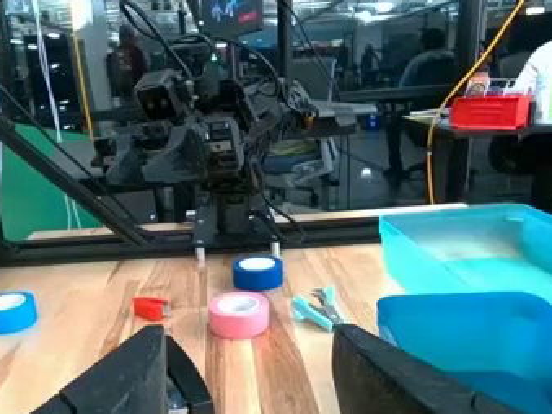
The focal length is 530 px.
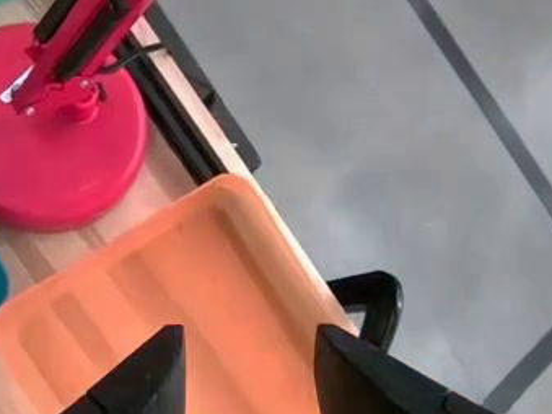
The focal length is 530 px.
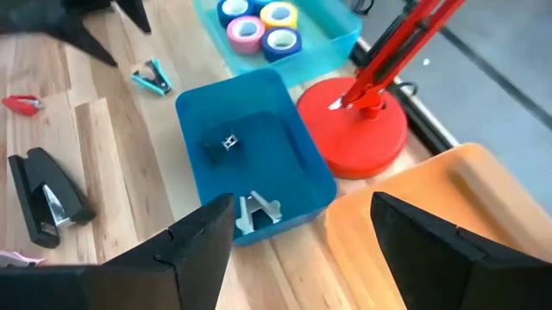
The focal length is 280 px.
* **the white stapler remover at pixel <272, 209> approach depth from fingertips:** 16.2 cm
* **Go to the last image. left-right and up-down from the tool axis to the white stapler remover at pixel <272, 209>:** Left by 2.1 cm and down by 10.2 cm
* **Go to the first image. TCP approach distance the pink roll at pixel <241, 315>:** 36.8 cm
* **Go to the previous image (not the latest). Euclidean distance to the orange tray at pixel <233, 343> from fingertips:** 28.8 cm
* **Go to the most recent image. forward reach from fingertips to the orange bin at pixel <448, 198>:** 18.8 cm
